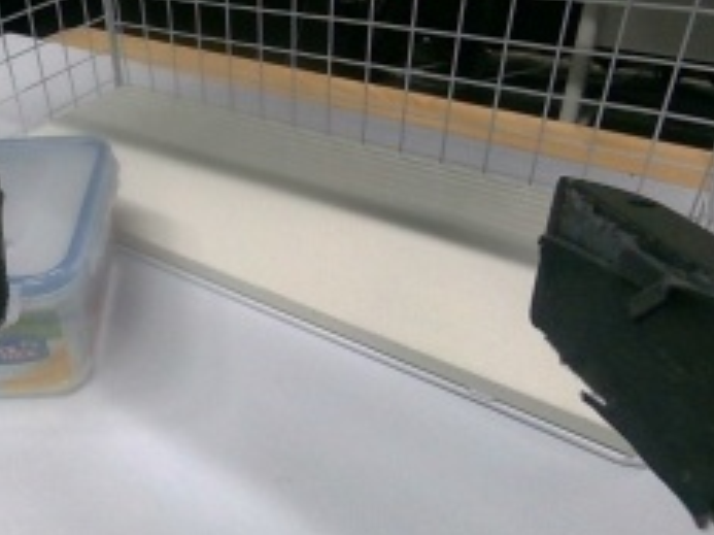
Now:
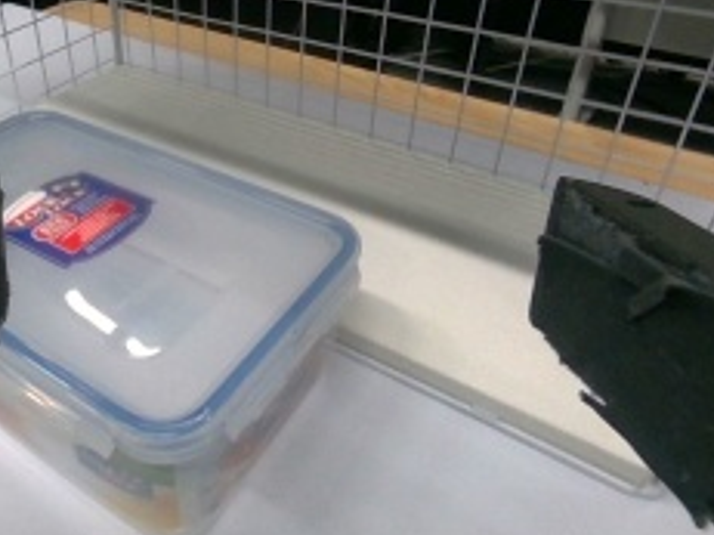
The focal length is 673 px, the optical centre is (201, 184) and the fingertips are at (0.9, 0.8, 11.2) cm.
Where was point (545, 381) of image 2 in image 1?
[541, 365]
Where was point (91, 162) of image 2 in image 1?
[90, 174]
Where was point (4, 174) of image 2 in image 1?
[3, 179]
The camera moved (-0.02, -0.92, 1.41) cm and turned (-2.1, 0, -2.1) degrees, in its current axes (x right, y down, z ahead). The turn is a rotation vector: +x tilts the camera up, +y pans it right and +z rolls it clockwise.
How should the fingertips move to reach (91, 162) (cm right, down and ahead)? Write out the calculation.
Match in image 1: (90, 174)
Lens distortion: small, but there's too little parallax to triangulate reliably
Depth ≈ 30.4 cm
Right of the camera = (x - centre x) · depth / focal length = (91 - 201) · 30.4 / 673 = -5.0 cm
Down from the camera = (y - centre y) · depth / focal length = (162 - 184) · 30.4 / 673 = -1.0 cm
Offset = (right, down, depth) - fingertips = (-5.0, -1.0, 30.4) - (0.9, 0.8, 11.2) = (-5.9, -1.8, 19.2) cm
Between the fingers? no
